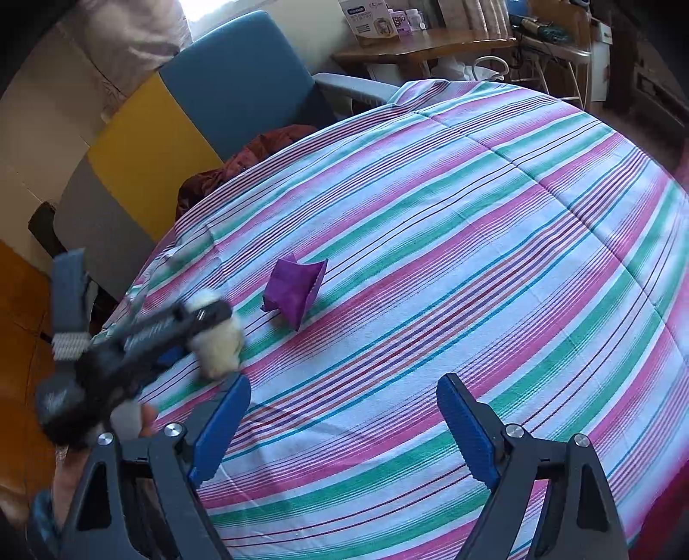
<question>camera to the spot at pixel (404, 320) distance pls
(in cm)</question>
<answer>18.3cm</answer>
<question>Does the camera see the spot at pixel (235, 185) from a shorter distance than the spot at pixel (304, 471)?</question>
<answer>no</answer>
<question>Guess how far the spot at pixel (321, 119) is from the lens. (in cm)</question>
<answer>68.8cm</answer>
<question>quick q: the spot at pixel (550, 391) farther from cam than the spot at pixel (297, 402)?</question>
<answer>no</answer>
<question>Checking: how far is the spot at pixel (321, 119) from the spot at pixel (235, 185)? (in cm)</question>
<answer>54.1cm</answer>
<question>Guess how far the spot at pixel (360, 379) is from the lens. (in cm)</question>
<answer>17.6cm</answer>
